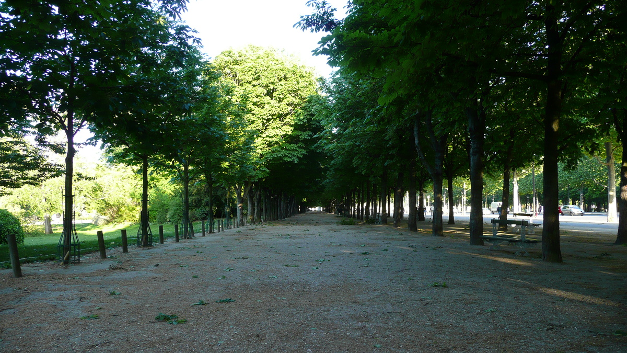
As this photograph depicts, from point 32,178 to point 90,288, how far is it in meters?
7.86

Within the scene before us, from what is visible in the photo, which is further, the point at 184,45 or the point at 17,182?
the point at 17,182

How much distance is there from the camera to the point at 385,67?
281 inches

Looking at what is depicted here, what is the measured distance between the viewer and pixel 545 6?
25.3 feet

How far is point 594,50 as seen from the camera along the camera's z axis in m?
9.64

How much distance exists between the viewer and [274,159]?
2939 centimetres

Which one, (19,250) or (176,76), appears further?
(19,250)

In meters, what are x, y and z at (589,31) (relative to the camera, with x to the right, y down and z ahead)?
(6.23, -3.28, 8.82)

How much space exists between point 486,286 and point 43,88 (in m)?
9.39

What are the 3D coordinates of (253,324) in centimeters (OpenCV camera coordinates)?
(-78, 193, 510)

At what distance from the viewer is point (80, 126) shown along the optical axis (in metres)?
10.8

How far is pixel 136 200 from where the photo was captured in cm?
4338

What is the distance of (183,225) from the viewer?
20719mm

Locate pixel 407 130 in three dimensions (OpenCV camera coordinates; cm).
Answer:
(522, -255, 2161)

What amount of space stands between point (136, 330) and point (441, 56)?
683cm

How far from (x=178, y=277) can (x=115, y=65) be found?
5101mm

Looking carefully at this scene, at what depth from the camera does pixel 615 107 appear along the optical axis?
12414 mm

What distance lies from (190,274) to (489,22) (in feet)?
28.9

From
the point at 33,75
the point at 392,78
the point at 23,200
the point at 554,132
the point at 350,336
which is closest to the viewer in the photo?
the point at 350,336

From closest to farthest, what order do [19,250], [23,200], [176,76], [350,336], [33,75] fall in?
[350,336] → [33,75] → [176,76] → [19,250] → [23,200]

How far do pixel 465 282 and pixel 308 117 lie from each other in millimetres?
24683

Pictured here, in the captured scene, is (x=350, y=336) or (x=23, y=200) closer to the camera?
(x=350, y=336)

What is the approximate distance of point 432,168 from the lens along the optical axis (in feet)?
61.9
